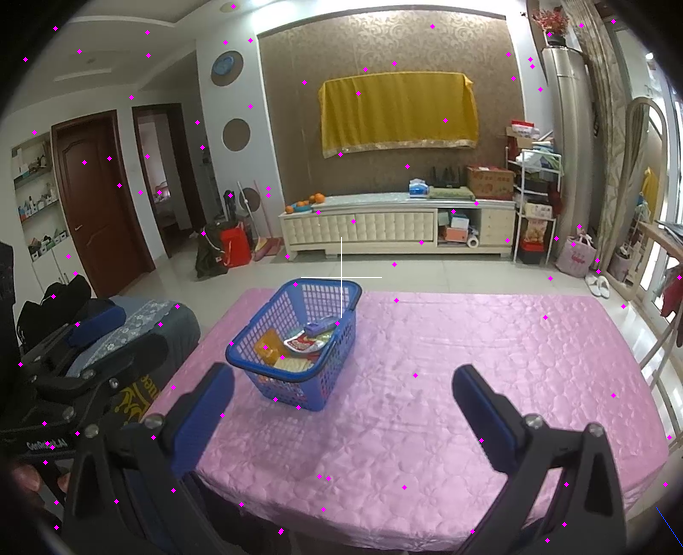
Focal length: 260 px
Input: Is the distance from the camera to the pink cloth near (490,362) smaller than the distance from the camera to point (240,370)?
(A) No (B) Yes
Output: (B)
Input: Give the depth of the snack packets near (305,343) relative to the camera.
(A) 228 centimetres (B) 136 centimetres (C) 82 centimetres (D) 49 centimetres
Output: (D)
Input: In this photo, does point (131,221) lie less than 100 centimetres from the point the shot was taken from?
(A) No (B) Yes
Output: (A)
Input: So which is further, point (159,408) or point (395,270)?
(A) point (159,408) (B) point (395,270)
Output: (B)
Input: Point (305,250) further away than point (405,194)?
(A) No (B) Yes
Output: (B)
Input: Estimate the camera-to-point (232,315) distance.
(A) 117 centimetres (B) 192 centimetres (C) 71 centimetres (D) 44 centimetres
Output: (C)
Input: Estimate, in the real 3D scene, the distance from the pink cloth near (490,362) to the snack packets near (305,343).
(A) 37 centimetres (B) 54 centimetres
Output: (A)
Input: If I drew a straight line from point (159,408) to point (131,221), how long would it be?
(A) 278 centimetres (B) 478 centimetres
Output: (A)
